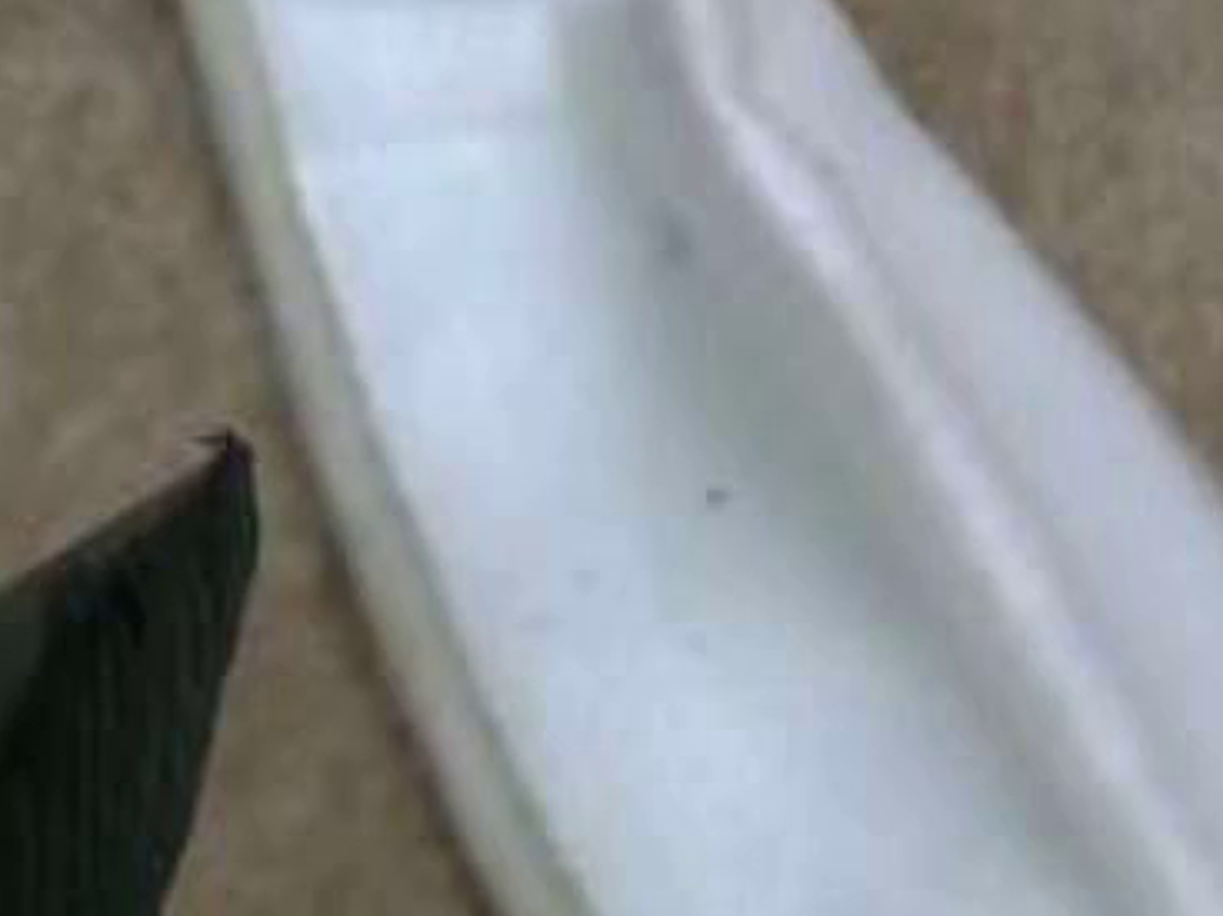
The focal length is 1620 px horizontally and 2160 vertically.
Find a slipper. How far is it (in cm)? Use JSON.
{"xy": [934, 821], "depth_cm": 19.1}
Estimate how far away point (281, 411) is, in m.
0.204
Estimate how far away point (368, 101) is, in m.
0.207
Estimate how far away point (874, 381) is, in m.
0.196
